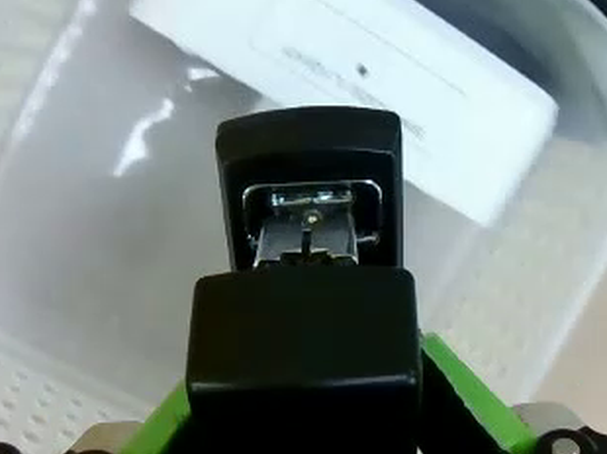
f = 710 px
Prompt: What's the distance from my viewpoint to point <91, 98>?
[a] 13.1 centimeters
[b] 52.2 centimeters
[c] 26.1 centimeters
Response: [c]

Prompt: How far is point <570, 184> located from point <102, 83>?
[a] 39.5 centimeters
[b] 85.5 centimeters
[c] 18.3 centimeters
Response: [c]

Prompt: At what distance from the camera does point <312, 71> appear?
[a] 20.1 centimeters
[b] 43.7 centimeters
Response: [a]

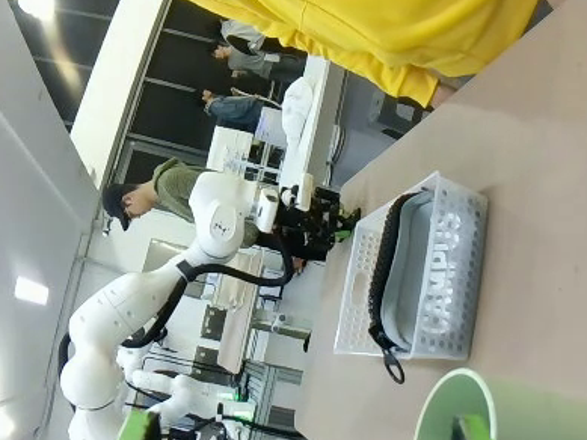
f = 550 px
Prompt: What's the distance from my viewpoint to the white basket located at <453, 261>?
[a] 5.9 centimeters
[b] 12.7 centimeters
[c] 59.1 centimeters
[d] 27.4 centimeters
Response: [c]

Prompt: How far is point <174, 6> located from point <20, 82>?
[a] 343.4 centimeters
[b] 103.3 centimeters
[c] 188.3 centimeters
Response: [a]

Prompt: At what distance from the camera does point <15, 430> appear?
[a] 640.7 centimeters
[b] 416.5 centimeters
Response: [b]

